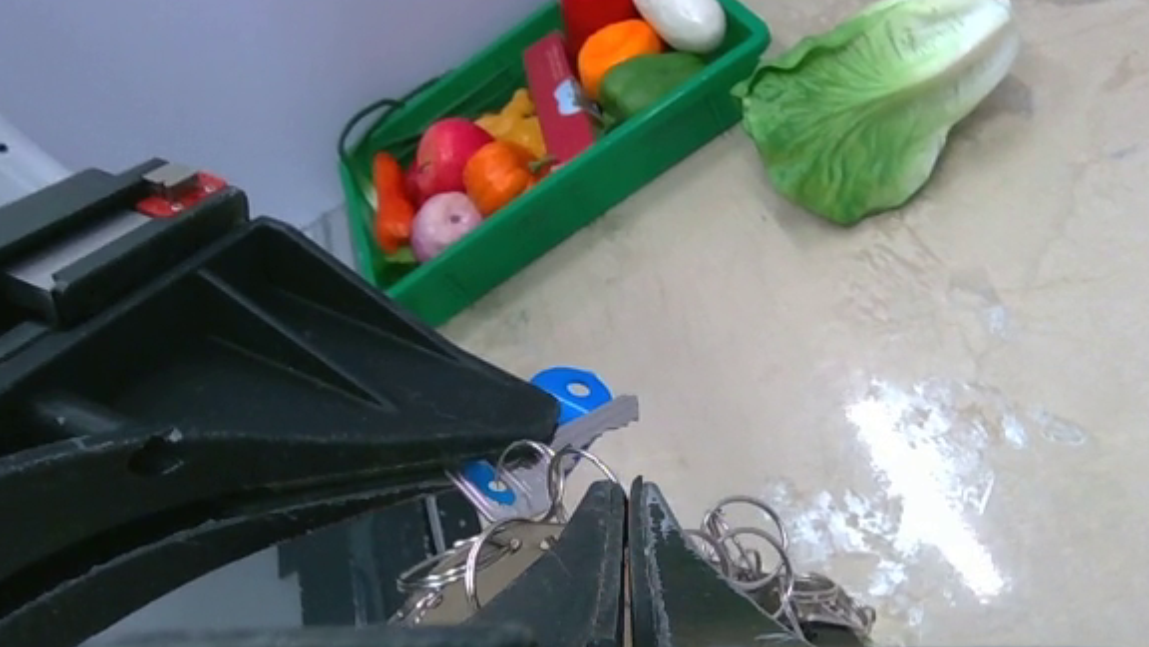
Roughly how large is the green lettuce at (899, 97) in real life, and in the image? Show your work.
True size ≈ 17.0 cm
Edge pixels: (766, 166), (1016, 38)
Size in pixels = sqrt((1016 - 766)^2 + (166 - 38)^2) = 281 px
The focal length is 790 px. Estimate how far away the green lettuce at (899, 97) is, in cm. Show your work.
Distance = focal length * true size / size in pixels = 790 * 17.0 / 281 = 47.8 cm
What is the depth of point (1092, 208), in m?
0.460
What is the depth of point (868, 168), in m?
0.500
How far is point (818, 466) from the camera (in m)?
0.453
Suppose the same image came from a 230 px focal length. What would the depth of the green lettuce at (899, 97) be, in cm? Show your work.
Distance = focal length * true size / size in pixels = 230 * 17.0 / 281 = 13.9 cm
